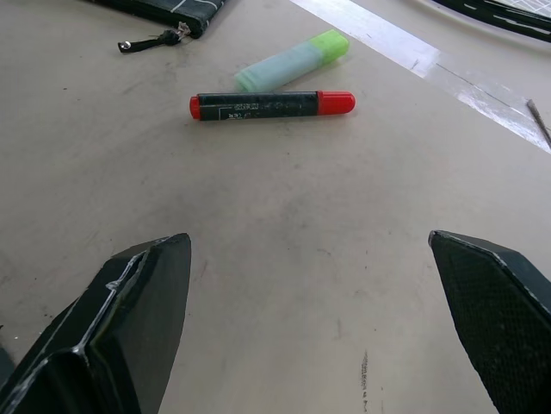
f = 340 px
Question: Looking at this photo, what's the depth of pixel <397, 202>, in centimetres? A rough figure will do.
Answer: ~20 centimetres

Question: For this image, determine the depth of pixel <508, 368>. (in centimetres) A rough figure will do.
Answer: ~7 centimetres

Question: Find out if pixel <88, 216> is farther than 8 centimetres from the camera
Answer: Yes

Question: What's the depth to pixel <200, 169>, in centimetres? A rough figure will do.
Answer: ~19 centimetres

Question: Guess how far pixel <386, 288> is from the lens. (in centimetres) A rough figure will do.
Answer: ~17 centimetres

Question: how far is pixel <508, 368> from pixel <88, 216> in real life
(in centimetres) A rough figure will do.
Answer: ~17 centimetres

